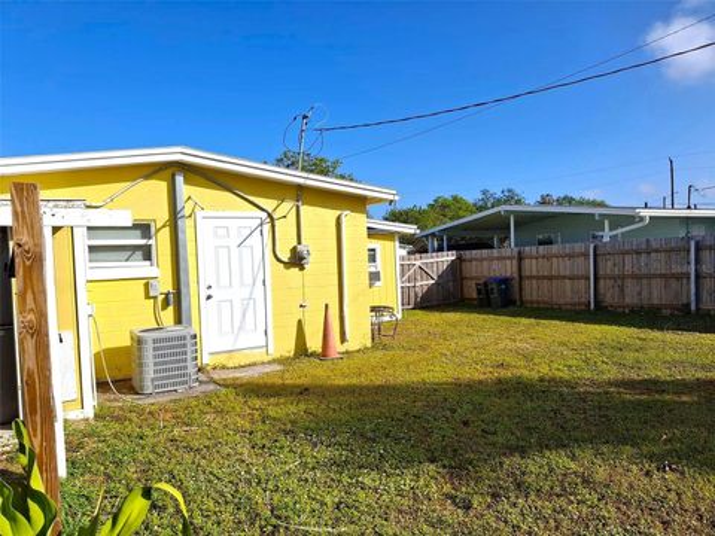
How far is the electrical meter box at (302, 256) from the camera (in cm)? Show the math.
Edges: (303, 243), (303, 267)
True size ≈ 37.2 cm
Size in pixels = 267 − 243 = 24 px
Focal length ≈ 510 px
Distance = focal length × true size / size in pixels = 510 × 37.2 / 24 = 790.5 cm
